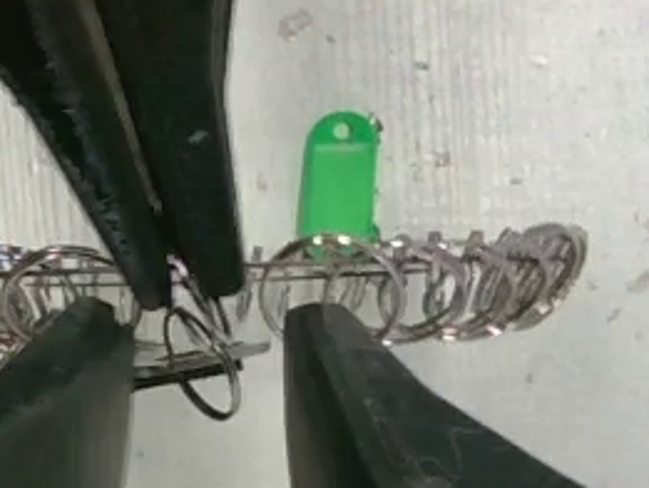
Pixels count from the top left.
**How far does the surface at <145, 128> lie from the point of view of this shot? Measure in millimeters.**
Roughly 129 mm from the viewpoint.

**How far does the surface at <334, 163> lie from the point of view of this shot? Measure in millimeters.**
Roughly 341 mm from the viewpoint.

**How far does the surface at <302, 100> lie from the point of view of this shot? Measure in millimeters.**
Roughly 341 mm from the viewpoint.

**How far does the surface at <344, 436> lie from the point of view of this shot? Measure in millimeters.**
Roughly 94 mm from the viewpoint.

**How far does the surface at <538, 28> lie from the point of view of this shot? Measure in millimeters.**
Roughly 344 mm from the viewpoint.

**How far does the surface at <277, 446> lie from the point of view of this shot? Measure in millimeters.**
Roughly 340 mm from the viewpoint.

